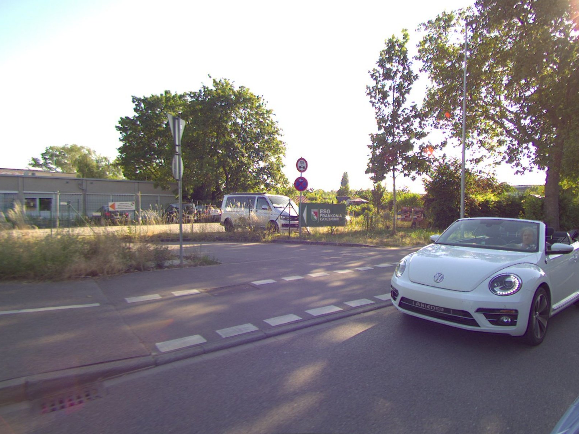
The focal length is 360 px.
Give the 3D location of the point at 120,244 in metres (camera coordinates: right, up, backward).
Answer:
(-4.06, -0.63, -8.88)

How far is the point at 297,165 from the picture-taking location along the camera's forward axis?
14.5m

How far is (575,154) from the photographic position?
29184 mm

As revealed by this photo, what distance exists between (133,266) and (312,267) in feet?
12.4

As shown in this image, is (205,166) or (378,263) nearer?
(378,263)

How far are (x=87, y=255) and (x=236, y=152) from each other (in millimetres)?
29528

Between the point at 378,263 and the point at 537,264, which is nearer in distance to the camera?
the point at 537,264

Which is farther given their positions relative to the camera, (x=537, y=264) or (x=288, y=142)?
(x=288, y=142)

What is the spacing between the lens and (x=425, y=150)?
15.2 meters

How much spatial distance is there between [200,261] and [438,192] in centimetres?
1821

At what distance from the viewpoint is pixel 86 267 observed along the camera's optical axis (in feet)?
22.2

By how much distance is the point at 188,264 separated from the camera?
8160mm

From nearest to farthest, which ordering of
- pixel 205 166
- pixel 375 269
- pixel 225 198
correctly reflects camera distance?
1. pixel 375 269
2. pixel 225 198
3. pixel 205 166

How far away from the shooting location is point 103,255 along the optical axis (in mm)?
7273

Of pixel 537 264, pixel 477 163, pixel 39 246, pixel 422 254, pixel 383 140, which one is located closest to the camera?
pixel 537 264

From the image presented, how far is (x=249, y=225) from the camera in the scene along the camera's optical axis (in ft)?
51.1

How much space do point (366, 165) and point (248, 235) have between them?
609 cm

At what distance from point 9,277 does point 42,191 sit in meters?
32.7

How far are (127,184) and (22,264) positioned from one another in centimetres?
3430

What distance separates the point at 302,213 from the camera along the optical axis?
15.1 metres

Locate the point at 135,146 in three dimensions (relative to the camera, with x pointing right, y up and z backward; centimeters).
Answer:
(-2205, 974, -5252)

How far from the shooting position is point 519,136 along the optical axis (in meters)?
18.7

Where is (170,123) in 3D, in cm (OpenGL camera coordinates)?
(-252, 192, -774)
